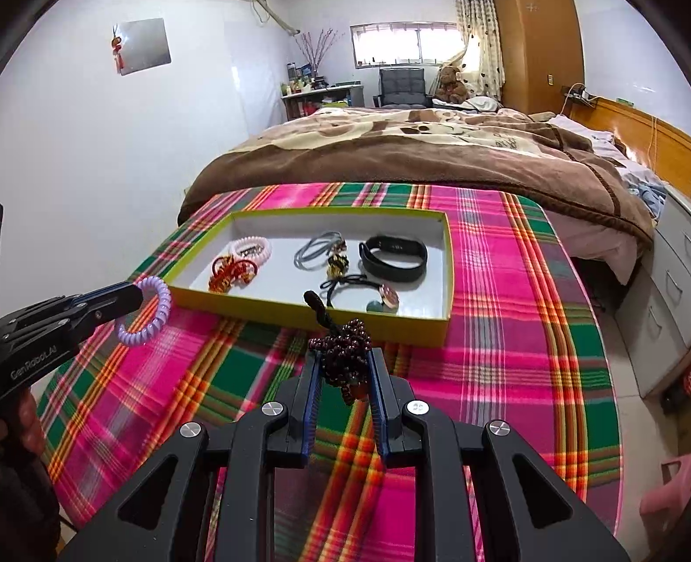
The camera sees the spot at x=480, y=224 at a depth of 300 mm.
The straight-line distance between the spot at x=519, y=155 and the spot at x=551, y=417 is 888 mm.
The distance from the camera to the spot at x=501, y=305 exceeds that to the spot at x=551, y=417 by 78 mm.
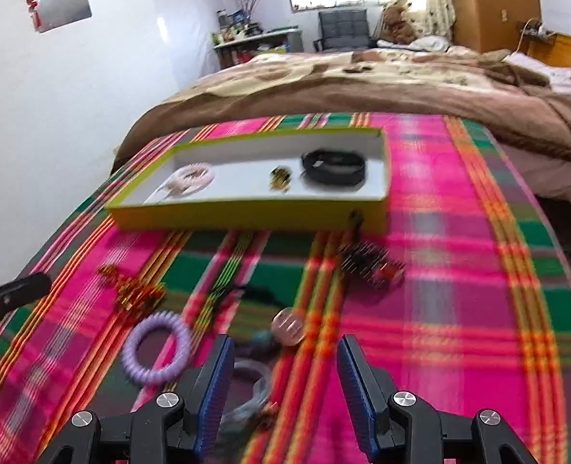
The camera sees the spot at x=91, y=129 at a depth of 1352 mm.
The straight-line distance between the spot at x=237, y=46 and the spot at x=104, y=223 is 2768 mm.
The distance from the camera to the spot at x=237, y=46 exceeds that to the spot at x=104, y=223 by 2105 mm.
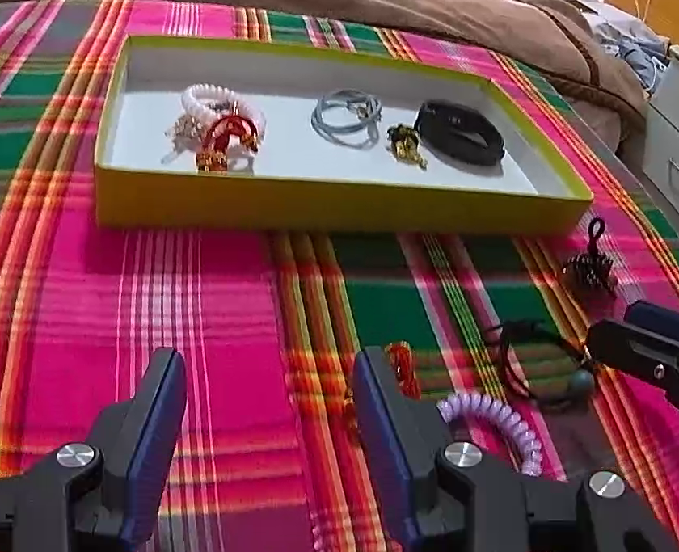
The camera sees the spot at x=435, y=263 at a depth of 248 mm.
The straight-line distance between the spot at x=42, y=491 and the spot at x=70, y=280 is 134 mm.
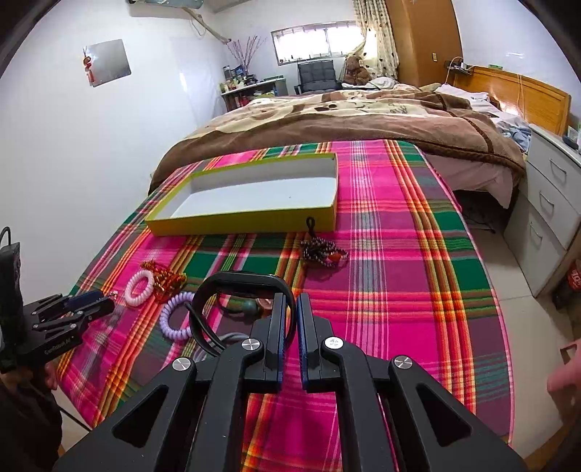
The camera sees the spot at x=155, y=364 at a depth of 154 mm.
The straight-line distance between the spot at x=283, y=64 and the spot at x=248, y=219 is 3060 mm.
